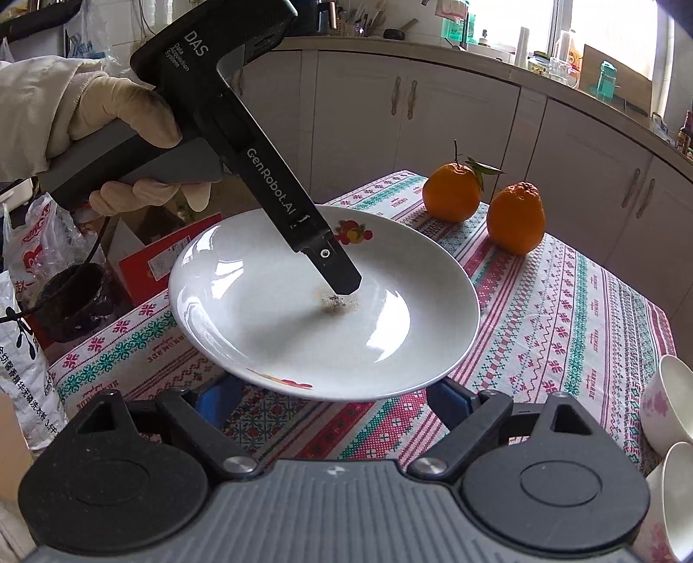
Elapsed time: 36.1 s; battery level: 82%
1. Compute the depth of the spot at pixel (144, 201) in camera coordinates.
Approximately 0.171m.
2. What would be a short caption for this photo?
Gripper holding a plate in a kitchen
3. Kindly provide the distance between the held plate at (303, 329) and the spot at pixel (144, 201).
They're about 0.130m apart.
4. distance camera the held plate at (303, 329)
The held plate at (303, 329) sits about 0.162m away.
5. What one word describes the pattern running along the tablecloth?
Striped
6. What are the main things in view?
Plate, two oranges, cups, grippers, tablecloth, cabinets
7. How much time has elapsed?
The elapsed time is 36.1 s.
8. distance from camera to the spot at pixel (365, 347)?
I'd say 0.156m.
